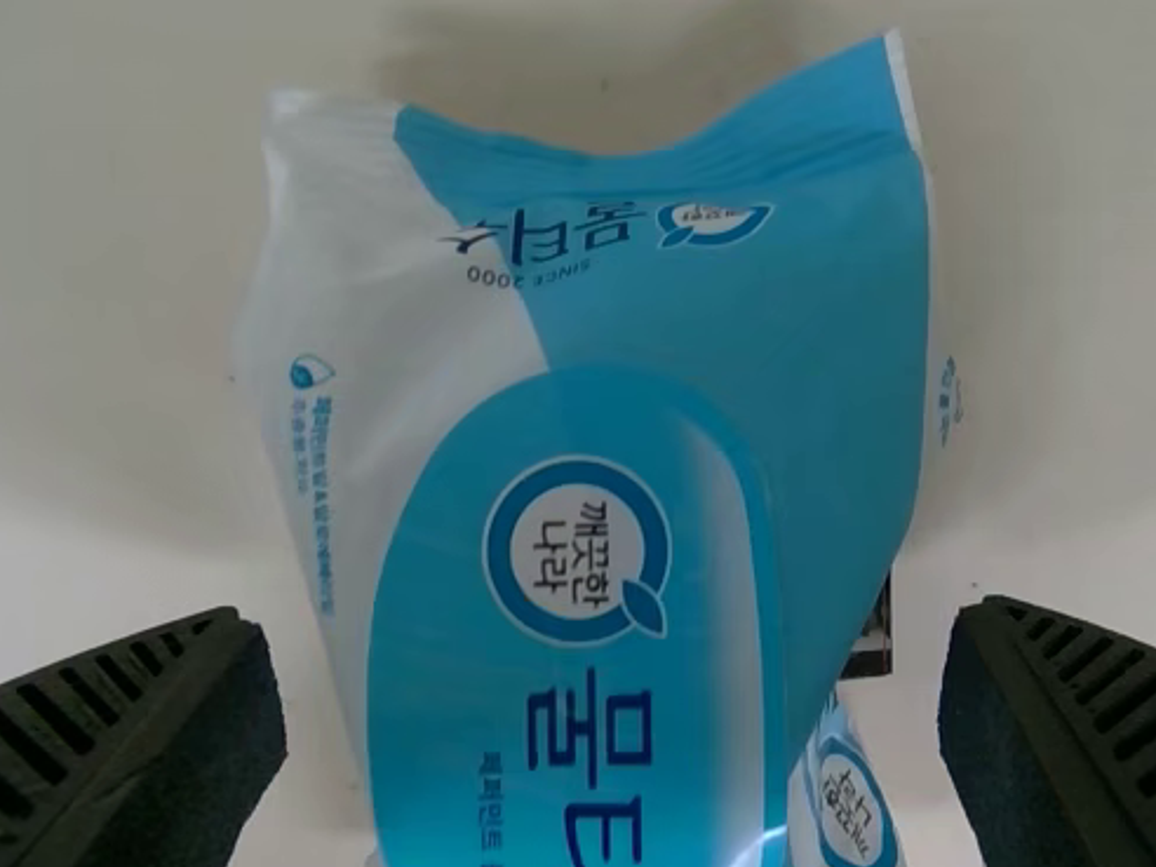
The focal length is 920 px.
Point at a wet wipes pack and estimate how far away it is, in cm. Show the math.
Location: (593, 405)
Endpoints: (322, 625), (885, 571)
Size in pixels = sqrt((885 - 322)^2 + (625 - 571)^2) = 566 px
True size: about 6.2 cm
Depth = focal length * true size / size in pixels = 920 * 6.2 / 566 = 10.1 cm
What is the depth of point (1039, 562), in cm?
15.7
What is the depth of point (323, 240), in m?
0.107
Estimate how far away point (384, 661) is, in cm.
9.7
